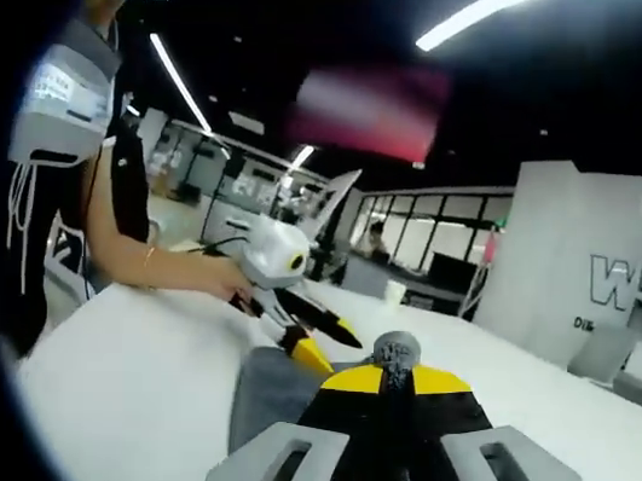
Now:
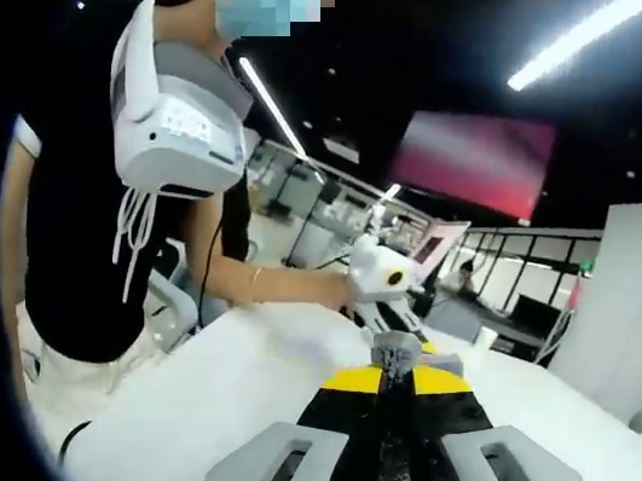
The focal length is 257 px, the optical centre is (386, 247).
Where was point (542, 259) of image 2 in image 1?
[454, 217]
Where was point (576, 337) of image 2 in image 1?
[496, 290]
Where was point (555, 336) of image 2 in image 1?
[474, 290]
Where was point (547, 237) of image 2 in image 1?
[457, 196]
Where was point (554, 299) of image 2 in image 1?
[469, 255]
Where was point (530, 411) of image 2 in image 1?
[449, 363]
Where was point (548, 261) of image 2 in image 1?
[460, 219]
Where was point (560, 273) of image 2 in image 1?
[473, 230]
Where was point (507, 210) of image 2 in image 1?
[400, 156]
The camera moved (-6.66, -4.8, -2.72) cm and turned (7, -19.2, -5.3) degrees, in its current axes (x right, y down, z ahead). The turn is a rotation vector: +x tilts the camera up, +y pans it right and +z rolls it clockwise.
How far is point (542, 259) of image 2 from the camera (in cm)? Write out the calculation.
Same point in image 1: (454, 217)
Lens distortion: too large to triangulate
Depth by eye: about 372.3 cm
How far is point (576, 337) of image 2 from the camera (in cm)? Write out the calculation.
Same point in image 1: (496, 290)
Lens distortion: too large to triangulate
Depth by eye: about 200.5 cm
